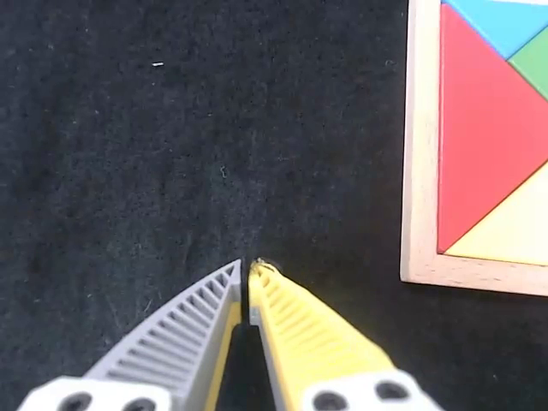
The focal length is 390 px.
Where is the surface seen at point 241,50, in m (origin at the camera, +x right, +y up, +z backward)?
(-0.008, 0.056, -0.144)

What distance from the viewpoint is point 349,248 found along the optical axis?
0.446 ft

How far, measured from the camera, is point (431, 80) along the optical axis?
140mm

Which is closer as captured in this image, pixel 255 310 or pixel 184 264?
pixel 255 310

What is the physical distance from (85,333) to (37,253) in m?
0.032

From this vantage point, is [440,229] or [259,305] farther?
[440,229]

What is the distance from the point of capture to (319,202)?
0.452 feet

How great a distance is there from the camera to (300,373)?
0.082m

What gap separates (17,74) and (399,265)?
6.02 inches

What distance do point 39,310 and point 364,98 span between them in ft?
0.446

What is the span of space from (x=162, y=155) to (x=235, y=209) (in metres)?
0.033

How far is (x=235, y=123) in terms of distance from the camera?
14.1 centimetres

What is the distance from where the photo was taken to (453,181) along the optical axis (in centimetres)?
13.7

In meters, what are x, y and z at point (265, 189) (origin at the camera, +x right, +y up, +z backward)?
(0.000, 0.004, -0.138)

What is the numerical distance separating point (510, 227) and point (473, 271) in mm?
20

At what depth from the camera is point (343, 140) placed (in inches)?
5.54

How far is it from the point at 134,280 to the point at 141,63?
7.8 cm

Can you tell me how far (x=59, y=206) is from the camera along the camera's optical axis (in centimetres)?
13.7

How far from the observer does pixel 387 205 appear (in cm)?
13.8

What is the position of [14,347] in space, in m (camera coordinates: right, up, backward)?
(-0.085, -0.050, -0.132)

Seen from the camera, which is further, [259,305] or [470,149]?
[470,149]
